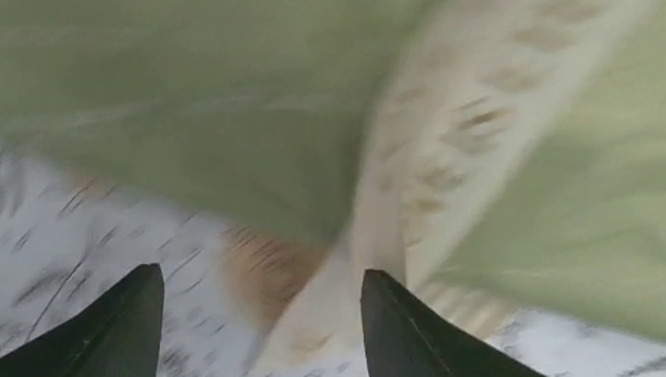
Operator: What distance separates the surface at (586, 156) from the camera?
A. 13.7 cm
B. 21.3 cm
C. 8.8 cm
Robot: A. 13.7 cm
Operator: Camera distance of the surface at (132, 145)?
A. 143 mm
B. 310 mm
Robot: A. 143 mm
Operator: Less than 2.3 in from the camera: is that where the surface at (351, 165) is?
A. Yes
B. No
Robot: B. No
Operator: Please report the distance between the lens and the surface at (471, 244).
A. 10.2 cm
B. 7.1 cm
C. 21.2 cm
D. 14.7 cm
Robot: D. 14.7 cm
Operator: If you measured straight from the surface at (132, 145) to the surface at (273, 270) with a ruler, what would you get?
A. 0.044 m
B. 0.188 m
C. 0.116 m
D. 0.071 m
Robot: D. 0.071 m
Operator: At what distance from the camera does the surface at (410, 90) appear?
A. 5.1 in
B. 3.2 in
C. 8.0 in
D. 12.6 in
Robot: A. 5.1 in
